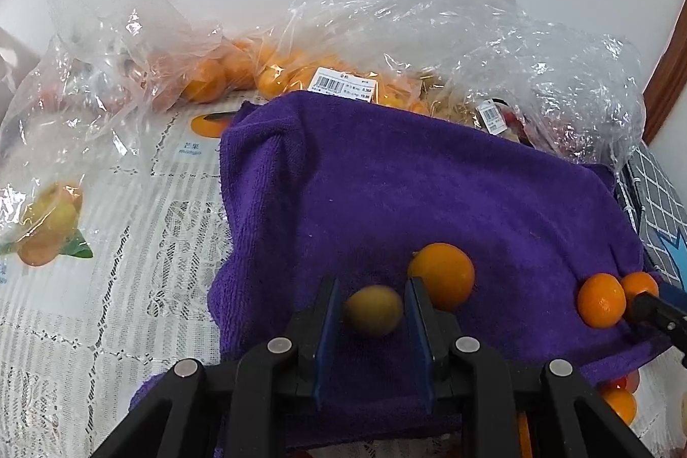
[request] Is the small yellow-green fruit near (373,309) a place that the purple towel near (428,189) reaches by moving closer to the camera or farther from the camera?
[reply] Closer.
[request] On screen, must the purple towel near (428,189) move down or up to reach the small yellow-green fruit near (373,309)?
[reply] Down.
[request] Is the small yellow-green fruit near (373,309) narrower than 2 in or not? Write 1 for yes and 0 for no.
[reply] 1
